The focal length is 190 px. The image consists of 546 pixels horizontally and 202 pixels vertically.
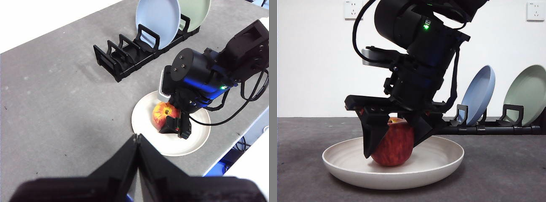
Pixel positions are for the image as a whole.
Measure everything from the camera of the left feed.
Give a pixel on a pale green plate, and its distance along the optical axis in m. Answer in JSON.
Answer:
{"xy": [195, 12], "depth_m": 0.687}

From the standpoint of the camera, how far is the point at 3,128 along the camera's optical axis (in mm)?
527

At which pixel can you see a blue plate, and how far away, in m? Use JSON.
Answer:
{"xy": [157, 21], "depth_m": 0.650}

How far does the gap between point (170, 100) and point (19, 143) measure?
40.4cm

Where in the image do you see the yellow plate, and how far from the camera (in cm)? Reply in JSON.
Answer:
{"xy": [197, 134], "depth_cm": 47.9}

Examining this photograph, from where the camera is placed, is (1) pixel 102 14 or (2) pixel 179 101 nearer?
(2) pixel 179 101

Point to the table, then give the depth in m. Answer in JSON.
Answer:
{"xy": [55, 105], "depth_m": 0.566}

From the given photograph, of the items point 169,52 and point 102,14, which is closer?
point 169,52

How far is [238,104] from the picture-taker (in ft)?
1.766

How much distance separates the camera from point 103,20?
2.718 feet

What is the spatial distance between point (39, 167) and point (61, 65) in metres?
0.354

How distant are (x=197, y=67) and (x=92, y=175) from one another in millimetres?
282

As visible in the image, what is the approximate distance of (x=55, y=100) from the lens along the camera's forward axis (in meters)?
0.579

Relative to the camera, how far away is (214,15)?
0.800m

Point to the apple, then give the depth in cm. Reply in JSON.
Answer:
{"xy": [162, 114], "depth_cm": 47.3}

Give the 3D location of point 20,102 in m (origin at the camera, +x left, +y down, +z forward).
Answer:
(0.355, 0.004, 0.580)

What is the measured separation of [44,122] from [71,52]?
0.300 metres

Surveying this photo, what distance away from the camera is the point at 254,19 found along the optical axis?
76.9 cm

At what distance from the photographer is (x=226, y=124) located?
504 mm

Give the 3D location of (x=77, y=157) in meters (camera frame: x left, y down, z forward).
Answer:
(0.147, 0.137, 0.469)

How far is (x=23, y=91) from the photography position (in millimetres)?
606

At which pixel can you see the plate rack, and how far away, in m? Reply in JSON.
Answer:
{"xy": [126, 59], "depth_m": 0.600}

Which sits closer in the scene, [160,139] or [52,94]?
[160,139]
